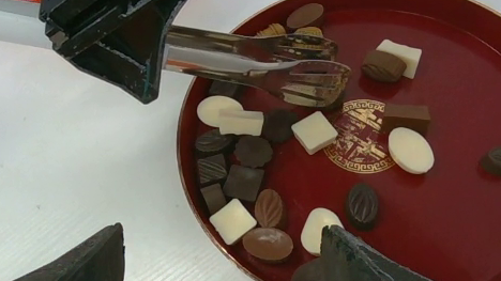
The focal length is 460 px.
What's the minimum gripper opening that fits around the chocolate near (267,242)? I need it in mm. 25 mm
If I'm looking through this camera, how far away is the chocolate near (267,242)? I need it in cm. 33.2 cm
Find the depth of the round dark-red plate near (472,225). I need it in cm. 33.0 cm
